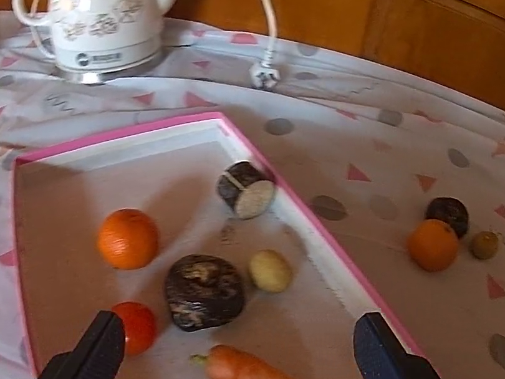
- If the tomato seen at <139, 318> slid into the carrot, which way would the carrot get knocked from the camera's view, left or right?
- Right
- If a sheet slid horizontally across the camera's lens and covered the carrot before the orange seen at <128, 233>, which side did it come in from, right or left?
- Right
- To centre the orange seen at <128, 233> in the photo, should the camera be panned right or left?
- Left
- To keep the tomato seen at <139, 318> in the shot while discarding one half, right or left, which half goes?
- Right
